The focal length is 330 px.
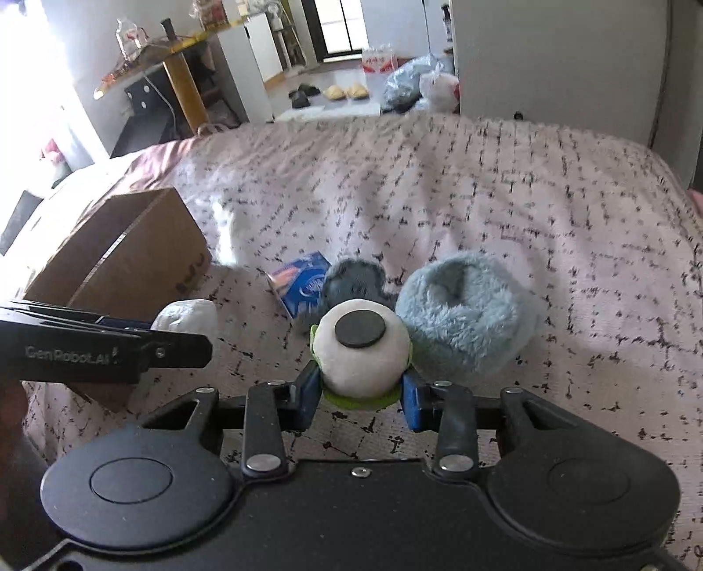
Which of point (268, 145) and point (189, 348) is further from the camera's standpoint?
point (268, 145)

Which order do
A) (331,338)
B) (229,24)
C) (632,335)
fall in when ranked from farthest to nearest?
(229,24) > (632,335) > (331,338)

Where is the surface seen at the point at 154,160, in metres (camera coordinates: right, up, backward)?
(-0.491, 0.307, -0.621)

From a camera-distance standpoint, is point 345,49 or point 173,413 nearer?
point 173,413

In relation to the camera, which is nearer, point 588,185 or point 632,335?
point 632,335

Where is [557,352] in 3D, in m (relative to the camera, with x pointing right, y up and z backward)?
(0.138, -0.044, -0.197)

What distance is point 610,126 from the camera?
3.189 ft

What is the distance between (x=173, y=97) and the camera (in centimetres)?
105.6

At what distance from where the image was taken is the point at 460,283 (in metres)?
0.189

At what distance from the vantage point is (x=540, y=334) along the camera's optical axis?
209 millimetres

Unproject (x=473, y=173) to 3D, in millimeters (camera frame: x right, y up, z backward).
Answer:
(128, 133, -343)

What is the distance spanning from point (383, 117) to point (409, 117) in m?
0.043

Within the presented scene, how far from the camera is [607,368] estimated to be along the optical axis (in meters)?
0.179

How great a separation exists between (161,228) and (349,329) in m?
0.221

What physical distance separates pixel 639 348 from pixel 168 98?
160.6 cm

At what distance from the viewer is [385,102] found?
1.604 meters

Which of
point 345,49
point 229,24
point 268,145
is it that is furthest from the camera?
point 345,49

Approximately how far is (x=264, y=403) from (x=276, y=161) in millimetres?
441

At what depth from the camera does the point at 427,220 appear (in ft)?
1.003

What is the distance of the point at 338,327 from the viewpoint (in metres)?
0.134

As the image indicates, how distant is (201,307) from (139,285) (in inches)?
4.44

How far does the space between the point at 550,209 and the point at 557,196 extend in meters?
0.026

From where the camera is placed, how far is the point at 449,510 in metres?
0.044
